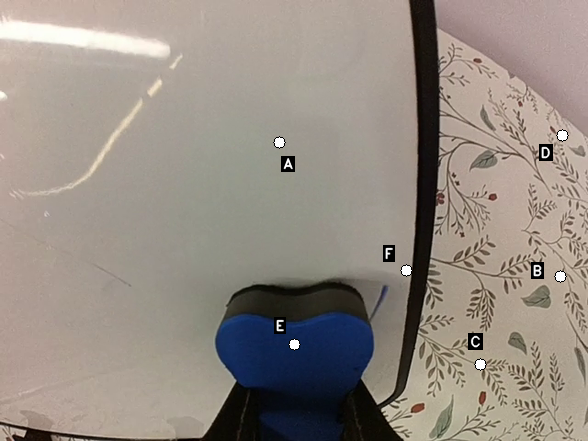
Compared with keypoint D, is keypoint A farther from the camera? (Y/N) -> N
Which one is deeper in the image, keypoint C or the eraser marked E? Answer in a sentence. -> Keypoint C is further.
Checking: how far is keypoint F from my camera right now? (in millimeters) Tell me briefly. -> 88 mm or so.
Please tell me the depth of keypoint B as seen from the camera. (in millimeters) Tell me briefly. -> Around 188 mm.
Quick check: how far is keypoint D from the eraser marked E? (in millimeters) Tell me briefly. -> ~329 mm
